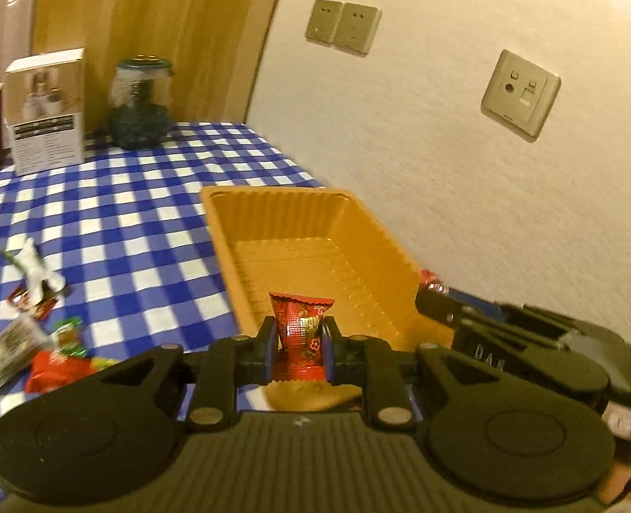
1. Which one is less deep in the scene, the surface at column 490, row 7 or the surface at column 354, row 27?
The surface at column 490, row 7
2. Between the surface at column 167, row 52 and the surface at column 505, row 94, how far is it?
0.599 meters
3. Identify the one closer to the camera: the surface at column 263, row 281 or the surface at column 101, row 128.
The surface at column 263, row 281
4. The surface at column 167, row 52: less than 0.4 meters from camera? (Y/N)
N
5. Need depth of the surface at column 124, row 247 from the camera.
0.324 meters
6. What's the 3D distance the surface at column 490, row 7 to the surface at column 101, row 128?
0.709 meters
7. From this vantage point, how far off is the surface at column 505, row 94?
0.300 meters
